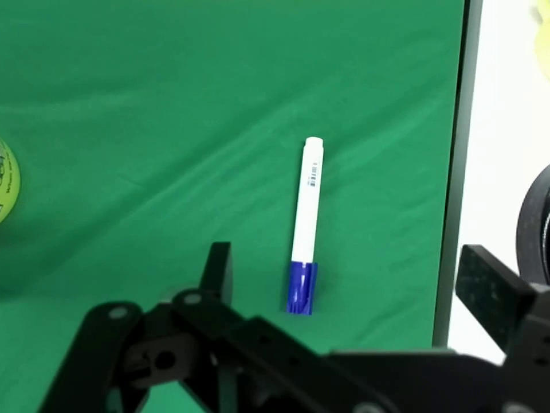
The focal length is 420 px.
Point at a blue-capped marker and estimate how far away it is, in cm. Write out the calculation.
Location: (303, 268)
Edge pixels: (300, 313), (314, 137)
Size in the image = sqrt((314 - 300)**2 + (313 - 137)**2) = 177 px
Physical size ~ 13.4 cm
Depth = focal length * physical size / size in the image = 420 * 13.4 / 177 = 31.8 cm
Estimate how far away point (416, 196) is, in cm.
34.2
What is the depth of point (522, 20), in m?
0.418
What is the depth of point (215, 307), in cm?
11.2
